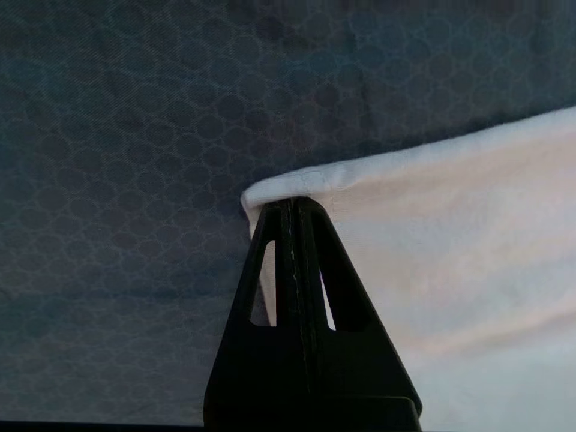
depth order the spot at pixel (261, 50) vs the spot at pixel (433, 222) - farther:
spot at pixel (433, 222)
